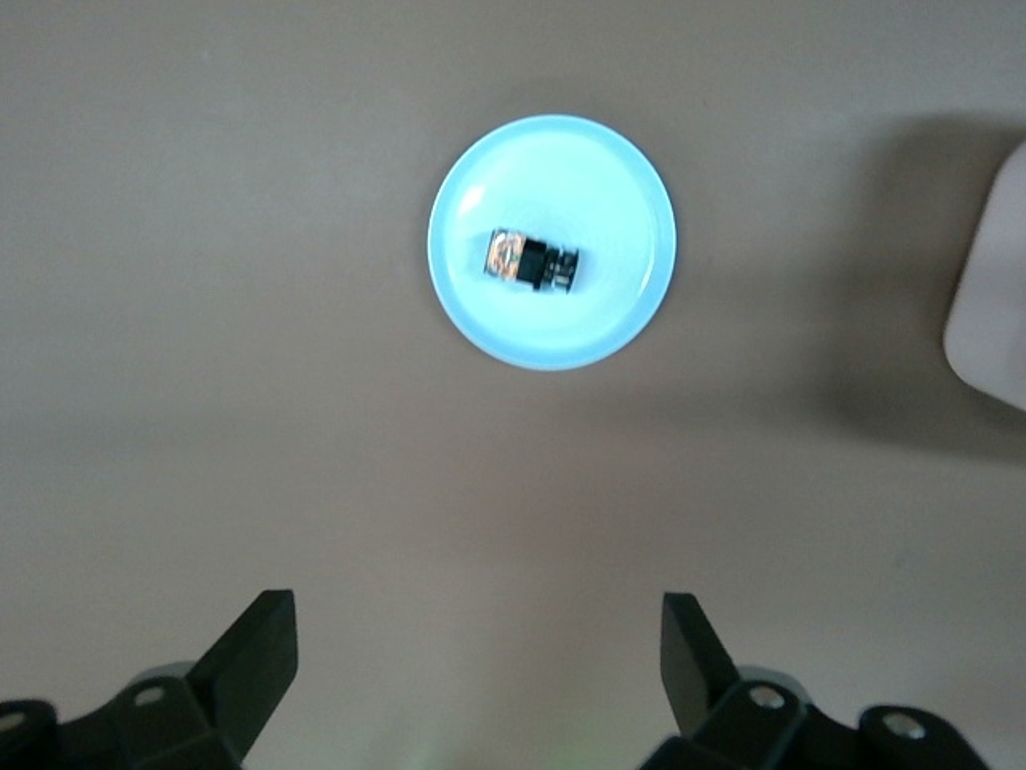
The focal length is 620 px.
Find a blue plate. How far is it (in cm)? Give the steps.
Location: (627, 183)
Edges: (552, 116), (552, 369)
Apparent span = 369 - 116 = 253 px
Physical span ≈ 18.8 cm
Distance from the camera = focal length · physical span / apparent span = 620 · 18.8 / 253 = 46.1 cm
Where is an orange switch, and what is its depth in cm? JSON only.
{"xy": [533, 260], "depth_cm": 45.5}
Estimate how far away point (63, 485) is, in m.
0.552
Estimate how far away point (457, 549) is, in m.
0.557
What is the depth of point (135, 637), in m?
0.592
